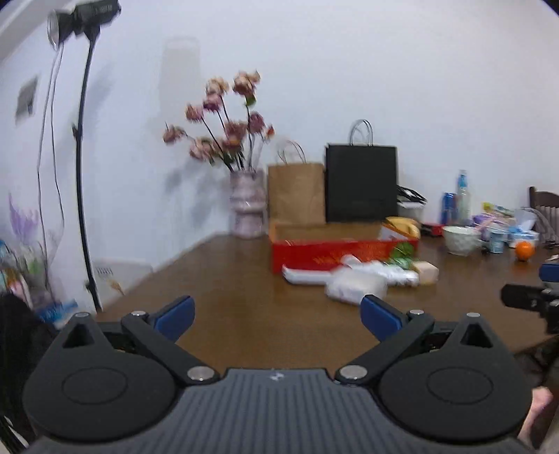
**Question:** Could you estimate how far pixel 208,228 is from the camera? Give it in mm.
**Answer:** That's 1064 mm.

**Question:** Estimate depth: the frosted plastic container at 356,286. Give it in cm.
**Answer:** 39.0 cm from the camera.

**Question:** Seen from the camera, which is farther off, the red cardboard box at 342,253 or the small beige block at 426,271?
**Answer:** The red cardboard box is deeper.

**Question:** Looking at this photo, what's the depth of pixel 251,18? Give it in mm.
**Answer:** The depth is 862 mm.

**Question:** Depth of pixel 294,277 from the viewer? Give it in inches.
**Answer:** I'd estimate 19.1 in.

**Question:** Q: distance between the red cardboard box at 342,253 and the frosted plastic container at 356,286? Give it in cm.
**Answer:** My estimate is 14.9 cm.

